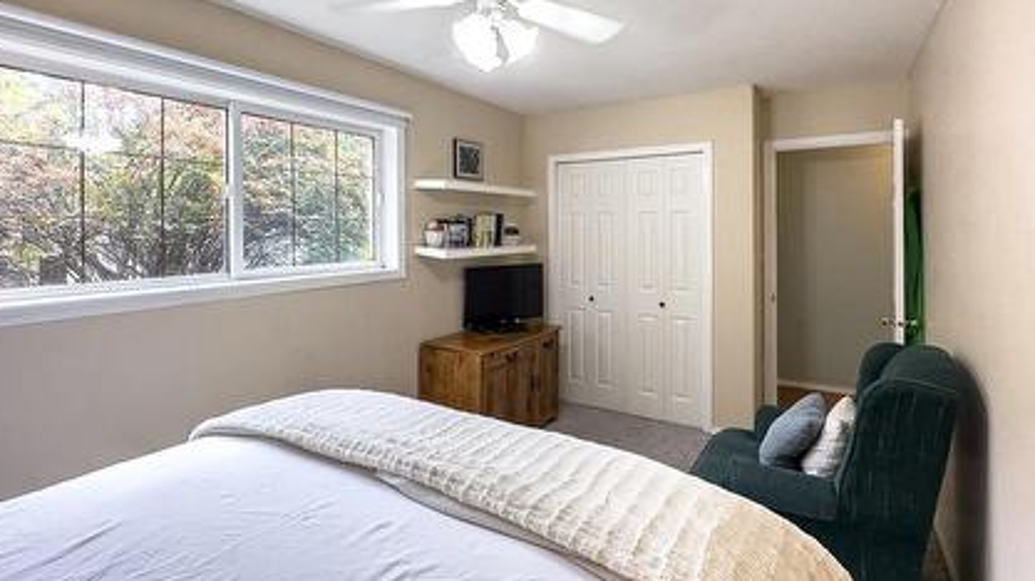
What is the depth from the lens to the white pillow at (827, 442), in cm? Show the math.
Opposite edges: (851, 396), (808, 475)
Actual size across the line of sight ≈ 31.5 cm
Size in the image = sqrt((851 - 808)^2 + (475 - 396)^2) = 90 px
Focal length ≈ 550 px
Distance = focal length * actual size / size in the image = 550 * 31.5 / 90 = 192.5 cm
